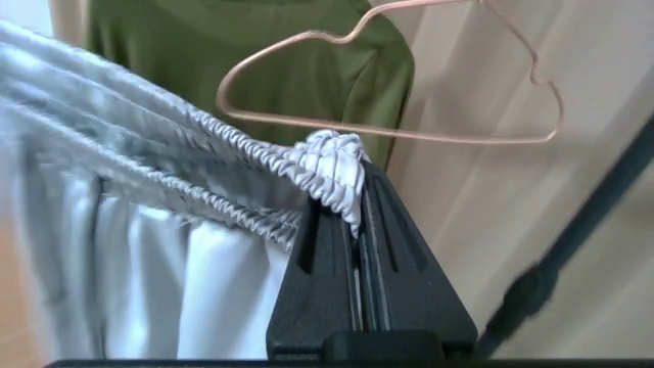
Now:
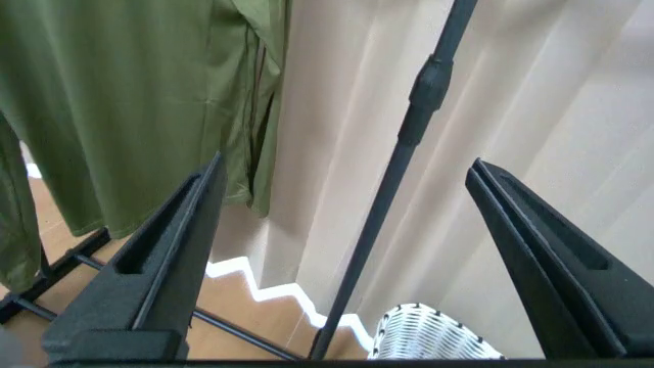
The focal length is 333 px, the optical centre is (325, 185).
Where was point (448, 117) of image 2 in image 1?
hidden
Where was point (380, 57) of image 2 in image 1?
[475, 203]
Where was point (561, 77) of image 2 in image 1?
out of view
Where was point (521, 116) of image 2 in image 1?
[636, 293]
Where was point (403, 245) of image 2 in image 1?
out of view
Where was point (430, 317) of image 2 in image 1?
out of view
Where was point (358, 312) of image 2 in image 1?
out of view
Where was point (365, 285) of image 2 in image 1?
out of view
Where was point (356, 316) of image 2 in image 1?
out of view
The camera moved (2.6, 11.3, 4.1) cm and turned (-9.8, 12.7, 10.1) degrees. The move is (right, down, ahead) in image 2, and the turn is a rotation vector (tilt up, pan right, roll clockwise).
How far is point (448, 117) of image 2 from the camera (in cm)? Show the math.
In image 1: hidden, so can't triangulate
Depth ≈ 58.5 cm
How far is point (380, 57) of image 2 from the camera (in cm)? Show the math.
In image 1: (475, 203)
Lens distortion: small
With the camera's turn undone = (475, 203) rotated by (9.8, -12.7, -10.1) degrees = (390, 128)
Shift in y = 128 − 57 = 71 px
Pixels from centre = 128 − 185 = -57 px
Depth = (focal length × move down − pixels from centre × move ahead) / shift = (333 × 11.3 − (-57) × 4.1) / 71 = (3762.9 − (-233.7)) / 71 = 3996.6 / 71 = 56.3 cm
